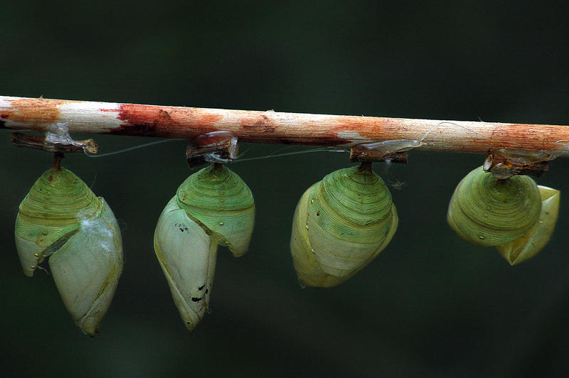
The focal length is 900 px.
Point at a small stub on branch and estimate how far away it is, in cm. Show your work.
Location: (52, 144)
Opposite edges: (10, 139), (97, 148)
Span in pixels = √((97 - 10)² + (148 - 139)²) = 87 px
Real span ≈ 1.6 cm
Depth = focal length × real span / span in pixels = 900 × 1.6 / 87 = 16.6 cm
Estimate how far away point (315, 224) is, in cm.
17.9
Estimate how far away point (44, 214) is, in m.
0.17
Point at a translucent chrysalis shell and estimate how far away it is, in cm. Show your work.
Location: (72, 244)
Opposite edges: (45, 173), (97, 329)
Span in pixels = √((97 - 45)² + (329 - 173)²) = 164 px
Real span ≈ 3.2 cm
Depth = focal length × real span / span in pixels = 900 × 3.2 / 164 = 17.6 cm
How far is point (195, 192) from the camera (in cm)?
17.6
